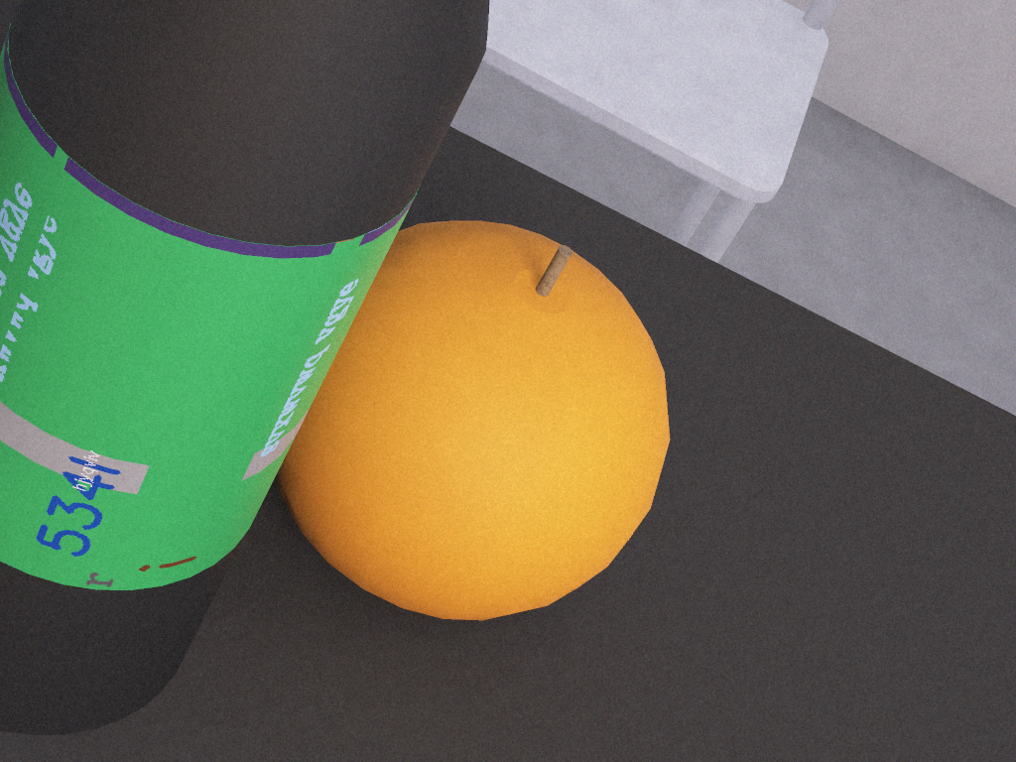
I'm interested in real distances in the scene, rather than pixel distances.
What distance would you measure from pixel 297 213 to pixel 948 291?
3.059 metres

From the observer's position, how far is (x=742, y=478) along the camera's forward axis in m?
0.465

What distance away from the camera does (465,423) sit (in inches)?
13.97

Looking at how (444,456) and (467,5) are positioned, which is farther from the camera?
(444,456)

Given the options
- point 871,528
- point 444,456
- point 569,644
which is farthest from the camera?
point 871,528

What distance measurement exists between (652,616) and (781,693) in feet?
0.098

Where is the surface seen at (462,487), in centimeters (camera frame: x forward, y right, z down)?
(35.6, -0.8, 1.8)

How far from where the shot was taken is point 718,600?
0.436 meters

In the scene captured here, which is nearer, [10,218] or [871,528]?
[10,218]

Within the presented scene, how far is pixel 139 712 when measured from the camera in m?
0.361

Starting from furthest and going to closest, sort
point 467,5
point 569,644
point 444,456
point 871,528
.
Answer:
point 871,528, point 569,644, point 444,456, point 467,5

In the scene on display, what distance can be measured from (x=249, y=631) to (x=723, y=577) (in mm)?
109

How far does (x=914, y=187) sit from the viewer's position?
3.418 meters

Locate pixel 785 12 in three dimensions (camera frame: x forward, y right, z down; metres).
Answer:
(2.675, 0.349, -0.464)

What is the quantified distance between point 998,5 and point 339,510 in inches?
121.97

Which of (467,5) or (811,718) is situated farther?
(811,718)

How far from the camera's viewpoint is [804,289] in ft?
10.175

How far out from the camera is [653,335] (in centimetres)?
48.7

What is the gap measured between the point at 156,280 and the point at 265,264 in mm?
14

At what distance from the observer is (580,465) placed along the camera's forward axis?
36.1 cm

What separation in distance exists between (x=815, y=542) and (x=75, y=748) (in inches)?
7.00

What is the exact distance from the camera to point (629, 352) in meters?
0.374

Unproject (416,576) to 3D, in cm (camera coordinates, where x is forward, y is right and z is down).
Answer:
(36.8, -1.6, 3.4)
